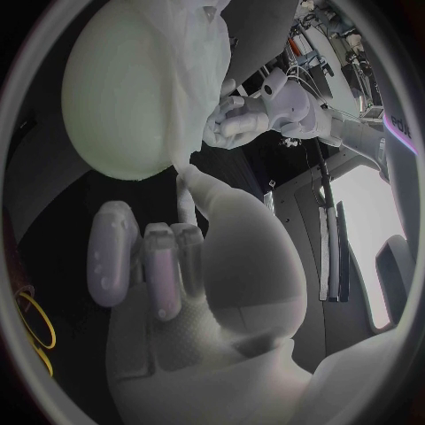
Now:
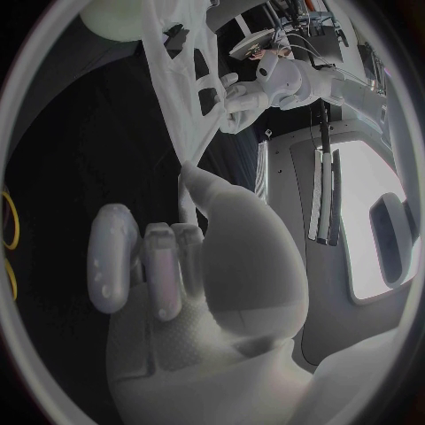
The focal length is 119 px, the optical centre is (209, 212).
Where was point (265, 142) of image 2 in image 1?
[270, 193]
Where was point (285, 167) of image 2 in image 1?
[292, 216]
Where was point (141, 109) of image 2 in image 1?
[152, 183]
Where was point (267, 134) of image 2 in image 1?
[271, 184]
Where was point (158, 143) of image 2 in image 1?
[169, 217]
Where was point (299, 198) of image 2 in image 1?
[309, 245]
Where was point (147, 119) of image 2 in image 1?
[158, 193]
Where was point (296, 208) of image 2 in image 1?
[307, 256]
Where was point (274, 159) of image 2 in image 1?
[281, 209]
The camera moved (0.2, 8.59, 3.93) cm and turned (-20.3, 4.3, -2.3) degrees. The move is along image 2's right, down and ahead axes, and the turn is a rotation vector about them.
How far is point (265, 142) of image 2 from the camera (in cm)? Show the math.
Same point in image 1: (270, 193)
Lens distortion: too large to triangulate
Depth ~ 247.0 cm
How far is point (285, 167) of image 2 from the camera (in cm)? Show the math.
Same point in image 1: (292, 216)
Lens distortion: too large to triangulate
Depth ~ 175.5 cm
